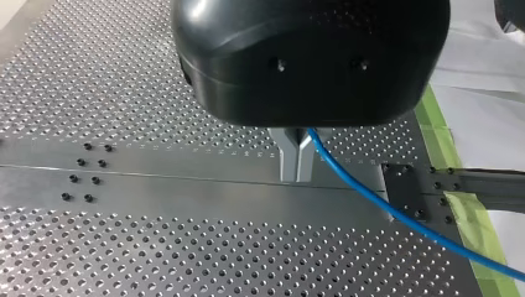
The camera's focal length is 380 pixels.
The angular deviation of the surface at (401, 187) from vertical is 89 degrees.
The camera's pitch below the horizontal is 48 degrees.
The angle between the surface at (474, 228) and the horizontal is 5 degrees.
